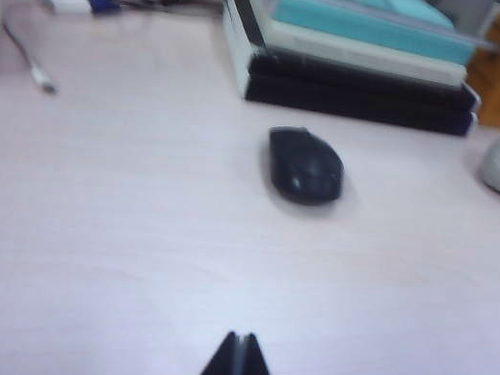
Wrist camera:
fingertip approach offset of the black mouse (cm):
23.3
required lateral move for the black mouse:
right
